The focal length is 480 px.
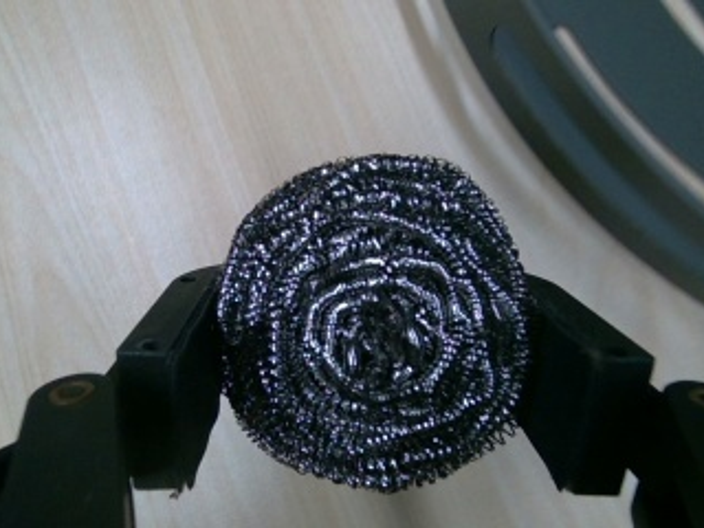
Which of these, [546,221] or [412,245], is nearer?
[412,245]

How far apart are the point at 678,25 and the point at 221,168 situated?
0.16m

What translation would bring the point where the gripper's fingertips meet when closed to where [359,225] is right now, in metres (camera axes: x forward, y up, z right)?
(-0.044, 0.014, 0.002)

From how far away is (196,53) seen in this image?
16.3cm

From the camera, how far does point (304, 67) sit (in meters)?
0.17

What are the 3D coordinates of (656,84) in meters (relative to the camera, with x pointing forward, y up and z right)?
(0.168, 0.060, 0.101)

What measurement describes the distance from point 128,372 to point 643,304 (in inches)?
6.42

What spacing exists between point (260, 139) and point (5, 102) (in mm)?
92

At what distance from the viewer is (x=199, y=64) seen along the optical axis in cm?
16.3

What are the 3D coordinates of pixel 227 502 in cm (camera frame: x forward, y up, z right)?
(15.5, -8.0, -4.2)

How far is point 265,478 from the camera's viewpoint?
156mm

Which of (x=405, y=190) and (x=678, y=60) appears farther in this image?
(x=678, y=60)

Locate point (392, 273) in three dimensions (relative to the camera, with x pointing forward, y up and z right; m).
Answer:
(0.069, -0.001, 0.006)

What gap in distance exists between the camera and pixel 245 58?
0.537 ft

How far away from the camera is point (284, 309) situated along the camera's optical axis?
0.226 ft

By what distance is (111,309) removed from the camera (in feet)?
0.51

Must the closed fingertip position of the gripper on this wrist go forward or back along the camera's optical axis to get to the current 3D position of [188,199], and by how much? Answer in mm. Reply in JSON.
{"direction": "forward", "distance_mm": 47}

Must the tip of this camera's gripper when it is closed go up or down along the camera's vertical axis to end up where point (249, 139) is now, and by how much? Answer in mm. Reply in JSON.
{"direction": "up", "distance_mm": 51}

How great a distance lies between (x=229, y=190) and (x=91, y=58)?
0.227ft

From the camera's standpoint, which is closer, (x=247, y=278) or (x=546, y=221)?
(x=247, y=278)

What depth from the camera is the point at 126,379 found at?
62 millimetres

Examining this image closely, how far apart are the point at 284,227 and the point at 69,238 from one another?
0.12 meters

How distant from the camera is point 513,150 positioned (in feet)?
0.55

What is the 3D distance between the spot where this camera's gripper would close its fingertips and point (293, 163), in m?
0.07

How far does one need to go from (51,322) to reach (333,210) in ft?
0.44
